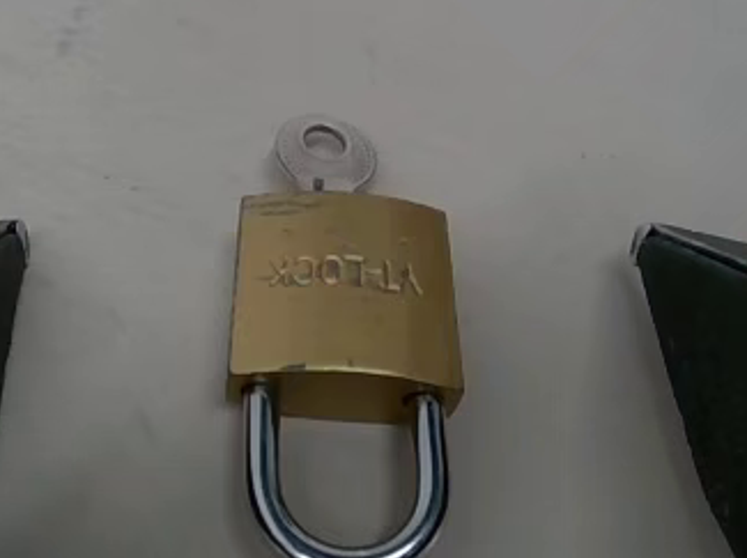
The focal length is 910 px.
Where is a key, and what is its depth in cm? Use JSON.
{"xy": [318, 152], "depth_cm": 11.3}
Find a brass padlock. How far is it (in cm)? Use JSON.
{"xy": [343, 301], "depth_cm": 8.9}
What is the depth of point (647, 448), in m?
0.096
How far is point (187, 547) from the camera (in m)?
0.086
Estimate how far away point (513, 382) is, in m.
0.100
